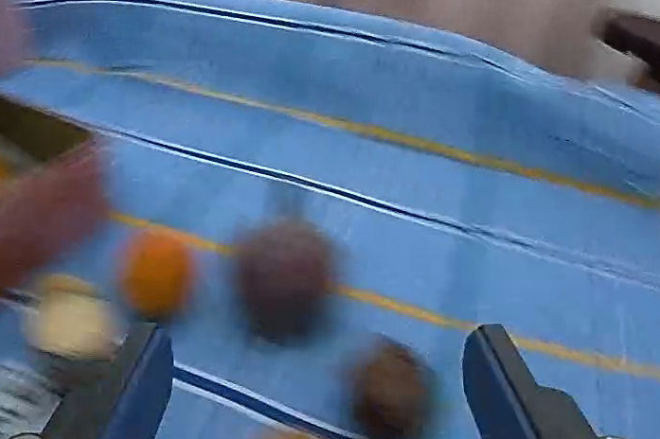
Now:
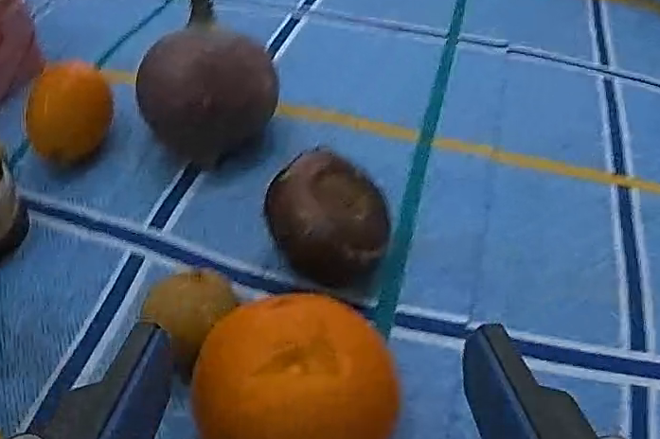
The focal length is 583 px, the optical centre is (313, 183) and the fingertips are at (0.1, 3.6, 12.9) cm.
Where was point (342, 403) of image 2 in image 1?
out of view
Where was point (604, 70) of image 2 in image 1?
[593, 261]
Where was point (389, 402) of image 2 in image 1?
out of view
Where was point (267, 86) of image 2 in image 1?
[328, 273]
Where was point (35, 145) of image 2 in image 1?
[128, 299]
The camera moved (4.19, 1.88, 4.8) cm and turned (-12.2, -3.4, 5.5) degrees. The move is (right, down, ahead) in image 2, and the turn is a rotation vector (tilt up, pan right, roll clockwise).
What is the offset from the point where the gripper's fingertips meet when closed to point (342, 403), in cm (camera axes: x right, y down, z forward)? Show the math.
Match in image 1: out of view, so can't triangulate
Depth ≈ 11.1 cm
Right of the camera ≈ 0.6 cm
Down from the camera ≈ 4.4 cm
From the fingertips = (right, down, depth) - fingertips = (0.6, 4.4, 11.1) - (0.1, 3.6, 12.9) = (0.5, 0.8, -1.8) cm
Would the fingertips close on that exact spot? yes
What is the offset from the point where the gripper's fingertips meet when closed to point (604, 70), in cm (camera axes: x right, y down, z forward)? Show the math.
Match in image 1: (593, 261)
Lens distortion: too large to triangulate
Depth ≈ 24.8 cm
Right of the camera ≈ 13.8 cm
Down from the camera ≈ -5.3 cm
From the fingertips = (right, down, depth) - fingertips = (13.8, -5.3, 24.8) - (0.1, 3.6, 12.9) = (13.7, -8.9, 11.9) cm
Would the fingertips close on that exact spot? no
